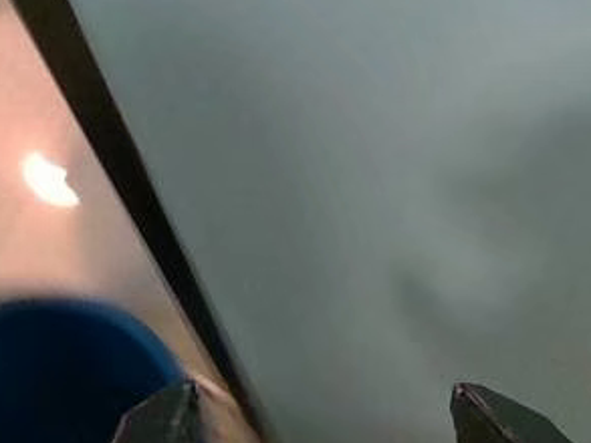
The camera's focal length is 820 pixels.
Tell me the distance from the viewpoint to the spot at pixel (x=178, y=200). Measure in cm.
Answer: 35.5 cm.
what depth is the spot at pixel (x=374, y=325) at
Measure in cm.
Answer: 39.0 cm.
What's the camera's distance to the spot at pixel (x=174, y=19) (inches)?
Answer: 10.0 in.
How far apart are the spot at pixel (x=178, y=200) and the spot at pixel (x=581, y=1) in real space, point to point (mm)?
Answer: 200 mm.
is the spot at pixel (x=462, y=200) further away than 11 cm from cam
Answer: Yes.
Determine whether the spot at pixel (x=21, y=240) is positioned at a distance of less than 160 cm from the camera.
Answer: Yes.
